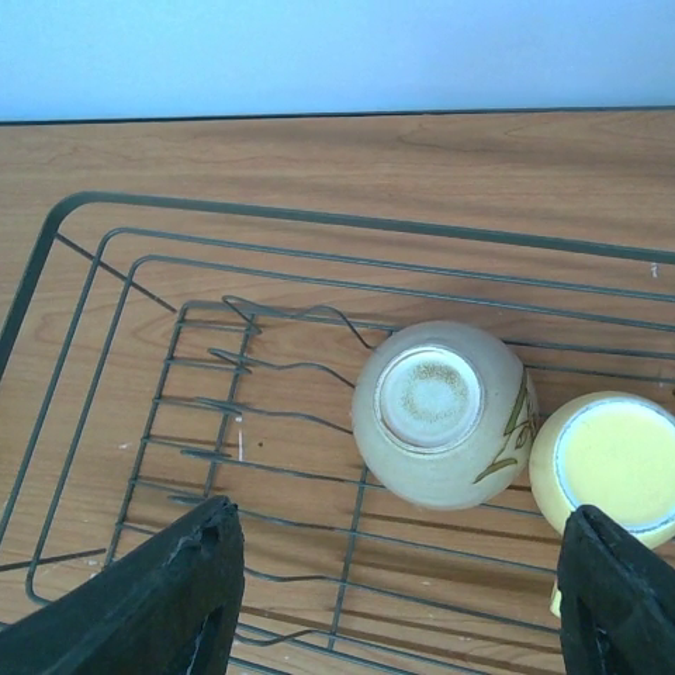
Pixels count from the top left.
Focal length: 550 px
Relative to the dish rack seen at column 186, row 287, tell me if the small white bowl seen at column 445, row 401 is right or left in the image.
right
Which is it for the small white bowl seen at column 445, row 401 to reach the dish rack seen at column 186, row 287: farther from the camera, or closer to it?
farther
